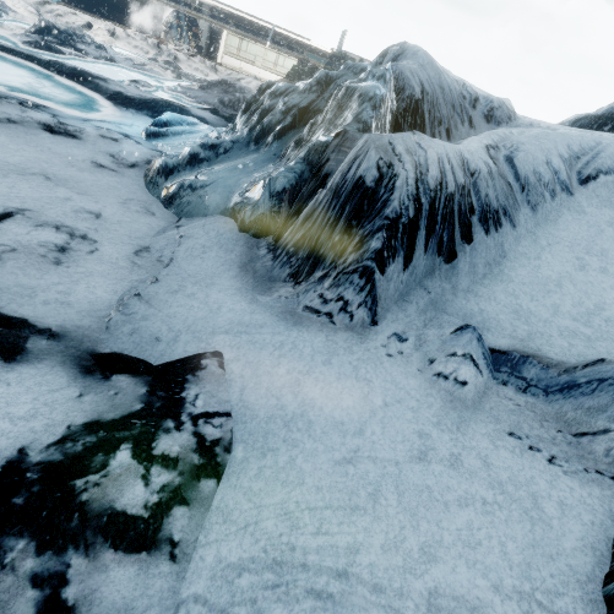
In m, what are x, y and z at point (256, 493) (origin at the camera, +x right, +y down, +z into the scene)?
(-0.45, 1.63, 3.48)

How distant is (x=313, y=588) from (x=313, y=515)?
534 mm

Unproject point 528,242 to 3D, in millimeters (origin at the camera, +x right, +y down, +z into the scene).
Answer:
(3640, -1081, 6597)

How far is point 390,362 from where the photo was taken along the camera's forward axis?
15.5ft

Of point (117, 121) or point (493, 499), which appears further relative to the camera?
point (117, 121)

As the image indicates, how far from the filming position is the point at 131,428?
3619 mm

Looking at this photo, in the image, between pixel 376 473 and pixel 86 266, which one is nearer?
pixel 376 473

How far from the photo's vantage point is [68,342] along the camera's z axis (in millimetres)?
4536

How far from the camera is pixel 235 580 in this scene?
296 cm

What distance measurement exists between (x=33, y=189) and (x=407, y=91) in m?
8.26

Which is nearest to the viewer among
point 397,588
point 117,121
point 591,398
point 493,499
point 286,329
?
point 397,588

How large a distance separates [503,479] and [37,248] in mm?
6735

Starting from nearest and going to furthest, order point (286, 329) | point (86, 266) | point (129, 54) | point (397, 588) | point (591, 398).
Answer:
point (397, 588) < point (591, 398) < point (286, 329) < point (86, 266) < point (129, 54)

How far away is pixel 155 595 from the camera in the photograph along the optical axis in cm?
281

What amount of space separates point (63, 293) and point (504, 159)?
24.8 feet

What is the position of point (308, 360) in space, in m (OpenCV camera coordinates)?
(0.01, 0.63, 4.68)

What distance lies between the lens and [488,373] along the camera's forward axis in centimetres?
462

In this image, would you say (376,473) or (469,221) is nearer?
(376,473)

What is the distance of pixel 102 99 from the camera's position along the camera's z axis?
15.6m

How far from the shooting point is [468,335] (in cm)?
465

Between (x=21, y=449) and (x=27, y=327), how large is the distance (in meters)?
1.78

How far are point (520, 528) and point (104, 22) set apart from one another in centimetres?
4172

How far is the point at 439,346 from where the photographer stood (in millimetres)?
4798
